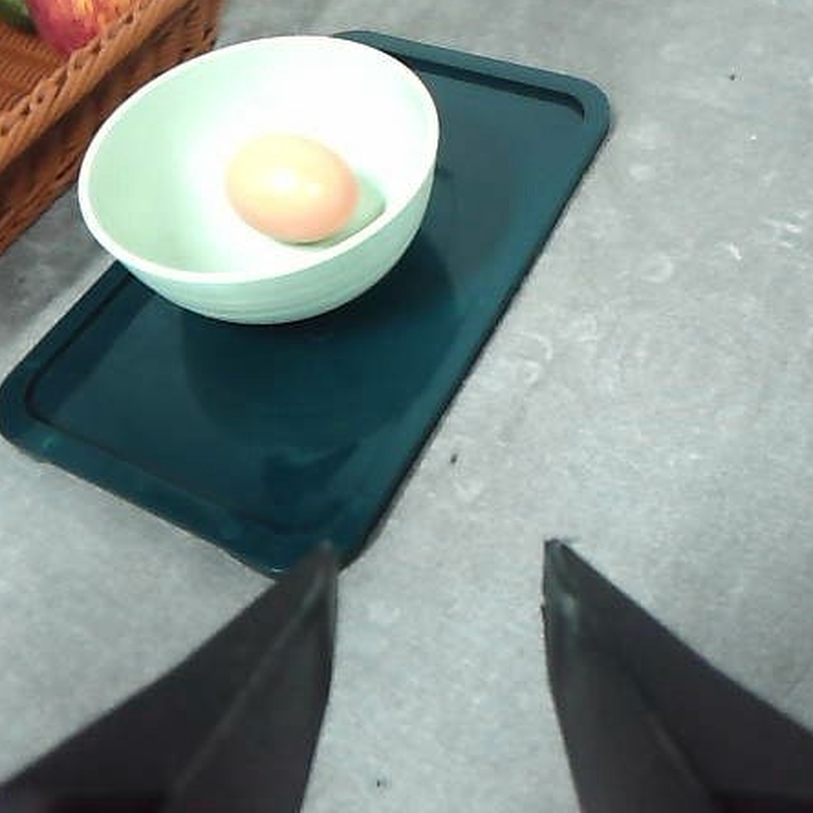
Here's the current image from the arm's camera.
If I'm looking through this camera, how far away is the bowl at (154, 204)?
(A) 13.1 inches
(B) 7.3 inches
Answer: (A) 13.1 inches
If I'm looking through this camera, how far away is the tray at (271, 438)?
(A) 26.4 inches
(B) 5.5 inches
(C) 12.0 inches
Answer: (C) 12.0 inches
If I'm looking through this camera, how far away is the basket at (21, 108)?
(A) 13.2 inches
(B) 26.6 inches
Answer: (A) 13.2 inches
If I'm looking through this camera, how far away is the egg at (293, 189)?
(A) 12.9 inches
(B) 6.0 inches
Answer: (A) 12.9 inches
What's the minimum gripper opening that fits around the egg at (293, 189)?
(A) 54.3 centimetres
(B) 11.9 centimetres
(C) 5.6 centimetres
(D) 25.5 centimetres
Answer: (C) 5.6 centimetres
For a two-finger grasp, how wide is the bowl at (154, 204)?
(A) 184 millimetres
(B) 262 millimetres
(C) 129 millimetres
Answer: (C) 129 millimetres
